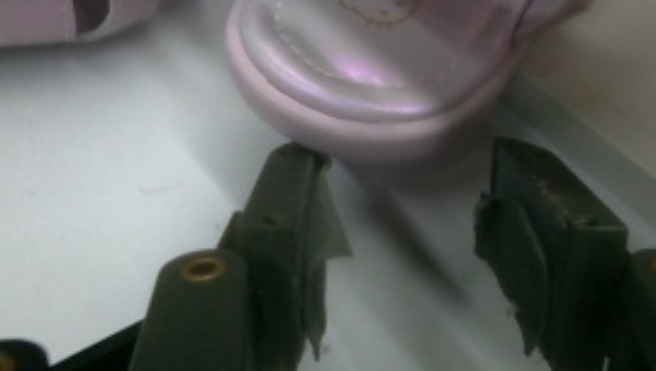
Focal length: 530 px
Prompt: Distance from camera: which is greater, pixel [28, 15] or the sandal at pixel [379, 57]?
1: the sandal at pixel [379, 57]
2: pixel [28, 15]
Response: 2

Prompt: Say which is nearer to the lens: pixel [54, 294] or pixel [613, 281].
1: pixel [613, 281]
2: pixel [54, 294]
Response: 1

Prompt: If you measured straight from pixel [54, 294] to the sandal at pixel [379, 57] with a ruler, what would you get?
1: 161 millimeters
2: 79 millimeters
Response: 2

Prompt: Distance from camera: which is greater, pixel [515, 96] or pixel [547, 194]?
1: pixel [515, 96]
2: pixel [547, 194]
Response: 1

